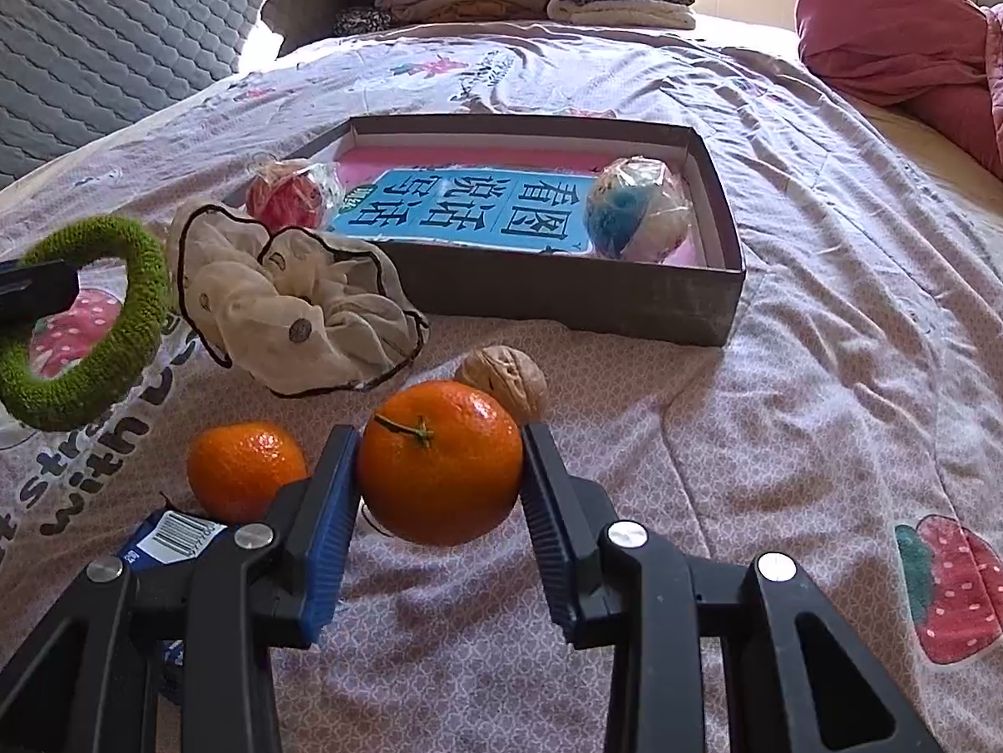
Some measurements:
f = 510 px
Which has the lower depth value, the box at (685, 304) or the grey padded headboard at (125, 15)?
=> box
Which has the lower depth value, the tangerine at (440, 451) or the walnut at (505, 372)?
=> tangerine
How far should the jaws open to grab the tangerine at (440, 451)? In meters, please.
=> 0.036
